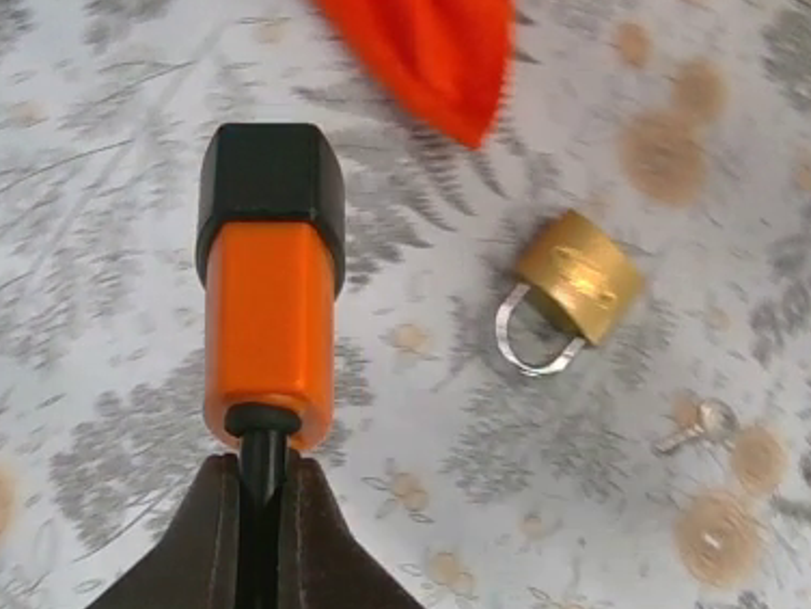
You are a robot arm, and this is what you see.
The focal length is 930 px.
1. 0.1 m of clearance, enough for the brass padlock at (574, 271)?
yes
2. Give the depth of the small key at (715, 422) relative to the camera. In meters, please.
0.409
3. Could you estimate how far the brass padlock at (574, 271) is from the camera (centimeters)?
38.5
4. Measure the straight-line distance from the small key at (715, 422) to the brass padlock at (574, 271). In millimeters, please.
98
